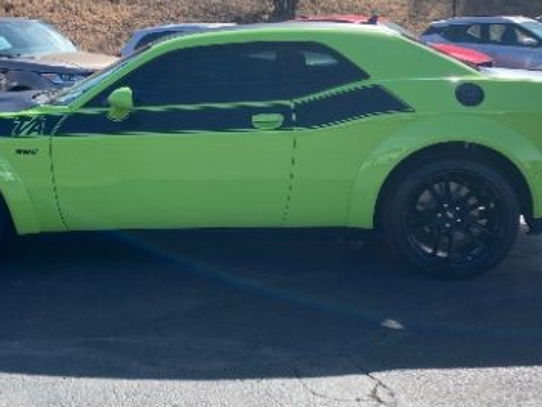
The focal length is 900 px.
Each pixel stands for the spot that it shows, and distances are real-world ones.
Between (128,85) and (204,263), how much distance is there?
4.14 feet

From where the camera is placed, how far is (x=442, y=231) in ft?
17.9

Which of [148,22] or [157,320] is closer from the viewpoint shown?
[157,320]

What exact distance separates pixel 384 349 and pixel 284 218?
122 cm

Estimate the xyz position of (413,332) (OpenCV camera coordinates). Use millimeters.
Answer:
(730, 659, 4745)

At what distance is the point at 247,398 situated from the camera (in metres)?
4.00

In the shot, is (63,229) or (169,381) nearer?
(169,381)

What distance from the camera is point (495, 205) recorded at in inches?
214

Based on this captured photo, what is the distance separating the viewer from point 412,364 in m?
4.36

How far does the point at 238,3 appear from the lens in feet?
84.0

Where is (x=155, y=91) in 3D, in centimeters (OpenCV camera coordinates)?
(-70, -69, 548)

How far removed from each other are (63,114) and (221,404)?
231 cm

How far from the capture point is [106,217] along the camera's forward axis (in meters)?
5.50

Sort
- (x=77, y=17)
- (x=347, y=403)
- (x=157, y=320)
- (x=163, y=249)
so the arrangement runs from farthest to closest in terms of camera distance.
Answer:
1. (x=77, y=17)
2. (x=163, y=249)
3. (x=157, y=320)
4. (x=347, y=403)

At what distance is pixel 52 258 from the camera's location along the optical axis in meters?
6.05

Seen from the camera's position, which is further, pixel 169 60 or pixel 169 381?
pixel 169 60

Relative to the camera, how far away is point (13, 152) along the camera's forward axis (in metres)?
5.46

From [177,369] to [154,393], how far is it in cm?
27

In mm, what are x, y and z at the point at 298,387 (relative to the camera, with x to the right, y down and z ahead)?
(120, 818, 4104)

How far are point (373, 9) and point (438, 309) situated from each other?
22.1 meters

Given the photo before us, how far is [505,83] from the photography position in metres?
5.46

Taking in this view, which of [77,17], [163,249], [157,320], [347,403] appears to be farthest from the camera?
[77,17]

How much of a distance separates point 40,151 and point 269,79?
1.46 metres
